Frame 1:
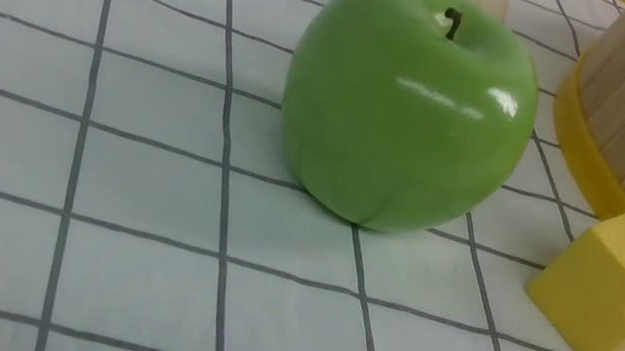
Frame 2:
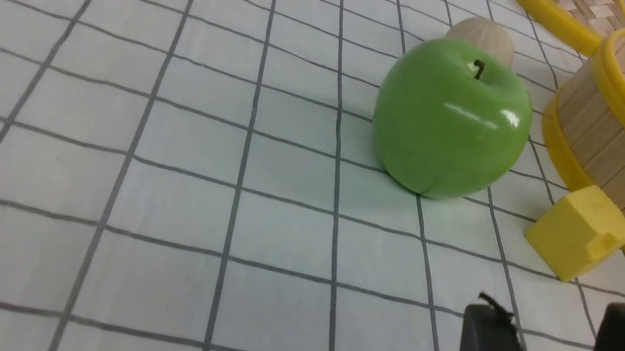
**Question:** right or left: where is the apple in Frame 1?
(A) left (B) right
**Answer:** (B) right

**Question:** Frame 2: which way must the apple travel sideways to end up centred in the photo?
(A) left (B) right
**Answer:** (A) left

